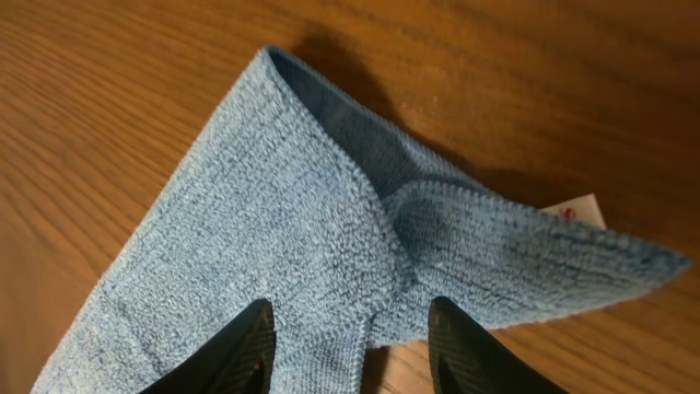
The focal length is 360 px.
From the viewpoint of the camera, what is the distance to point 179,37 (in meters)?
0.18

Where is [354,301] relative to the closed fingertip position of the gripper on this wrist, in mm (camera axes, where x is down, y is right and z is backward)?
(5, 3, -37)

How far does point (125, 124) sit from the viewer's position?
205 mm

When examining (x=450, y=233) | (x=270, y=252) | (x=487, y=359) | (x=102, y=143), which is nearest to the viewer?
(x=487, y=359)

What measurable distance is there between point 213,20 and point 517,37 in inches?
5.42

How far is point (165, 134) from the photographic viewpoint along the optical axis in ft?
0.63

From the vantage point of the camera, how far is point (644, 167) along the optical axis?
0.11 m

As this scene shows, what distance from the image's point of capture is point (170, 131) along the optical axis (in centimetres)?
19.1

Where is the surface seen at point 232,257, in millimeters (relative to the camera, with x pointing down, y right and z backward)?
(28, -51, -158)

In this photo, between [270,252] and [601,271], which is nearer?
[601,271]

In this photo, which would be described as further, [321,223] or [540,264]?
[321,223]

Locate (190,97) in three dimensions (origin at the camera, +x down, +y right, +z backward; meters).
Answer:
(-0.050, -0.081, -0.183)

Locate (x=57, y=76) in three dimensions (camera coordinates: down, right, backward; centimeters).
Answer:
(-7.7, -18.7, -22.7)

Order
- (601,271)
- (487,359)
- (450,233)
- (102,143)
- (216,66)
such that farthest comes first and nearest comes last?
(102,143), (216,66), (450,233), (601,271), (487,359)

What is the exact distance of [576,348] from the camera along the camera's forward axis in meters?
0.12

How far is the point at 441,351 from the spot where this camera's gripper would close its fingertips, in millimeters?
25

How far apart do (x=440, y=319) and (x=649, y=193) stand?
0.274 ft

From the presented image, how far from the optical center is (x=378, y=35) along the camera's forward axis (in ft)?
0.46

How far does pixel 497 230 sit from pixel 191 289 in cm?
13.9

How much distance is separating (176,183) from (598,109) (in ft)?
0.55

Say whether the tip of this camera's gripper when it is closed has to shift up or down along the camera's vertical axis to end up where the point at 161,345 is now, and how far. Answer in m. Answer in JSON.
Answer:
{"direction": "down", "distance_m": 0.040}

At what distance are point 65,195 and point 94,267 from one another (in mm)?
53

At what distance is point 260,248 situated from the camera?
0.15 meters

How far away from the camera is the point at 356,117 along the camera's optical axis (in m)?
0.14

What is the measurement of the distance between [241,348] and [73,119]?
0.764ft

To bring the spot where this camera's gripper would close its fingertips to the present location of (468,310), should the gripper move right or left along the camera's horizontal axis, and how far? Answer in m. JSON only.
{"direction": "right", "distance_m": 0.043}

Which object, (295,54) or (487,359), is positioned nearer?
(487,359)
